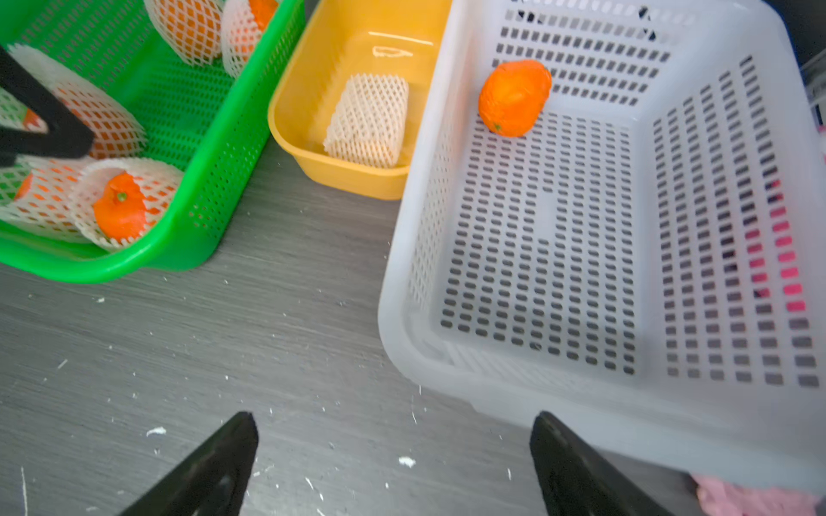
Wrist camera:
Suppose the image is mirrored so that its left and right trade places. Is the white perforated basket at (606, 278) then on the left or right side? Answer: left
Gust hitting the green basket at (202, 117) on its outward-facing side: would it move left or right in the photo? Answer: right
